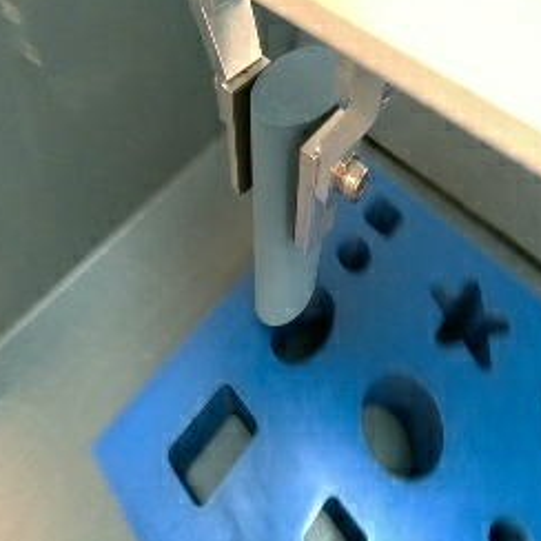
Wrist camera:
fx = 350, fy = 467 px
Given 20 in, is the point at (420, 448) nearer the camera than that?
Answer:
yep
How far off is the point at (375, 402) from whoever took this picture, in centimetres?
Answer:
about 22.4 cm
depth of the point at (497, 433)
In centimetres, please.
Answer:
about 17.9 cm
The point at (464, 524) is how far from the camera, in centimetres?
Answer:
about 16.2 cm
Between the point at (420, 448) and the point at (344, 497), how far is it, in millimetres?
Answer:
about 67 mm
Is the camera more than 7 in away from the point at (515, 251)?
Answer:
yep
